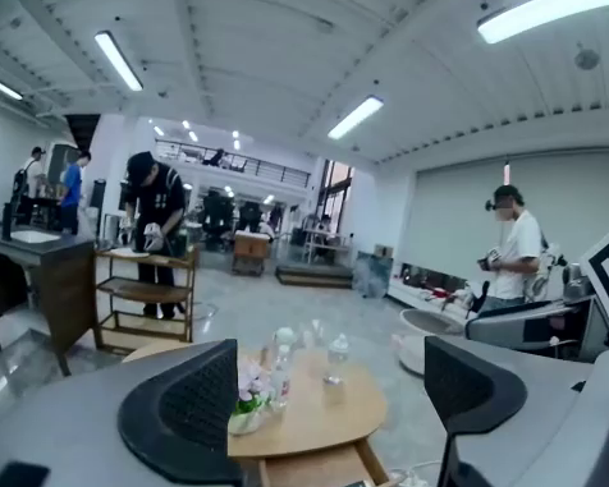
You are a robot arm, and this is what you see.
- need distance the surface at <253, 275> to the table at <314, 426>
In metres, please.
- 3.28 m
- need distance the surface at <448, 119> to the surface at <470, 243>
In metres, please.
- 1.80 m
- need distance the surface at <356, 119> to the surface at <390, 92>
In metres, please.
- 0.55 m
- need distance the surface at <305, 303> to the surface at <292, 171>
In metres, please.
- 3.76 m
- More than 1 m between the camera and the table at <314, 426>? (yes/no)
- No
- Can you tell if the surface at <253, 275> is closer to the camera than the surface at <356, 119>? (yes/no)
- No
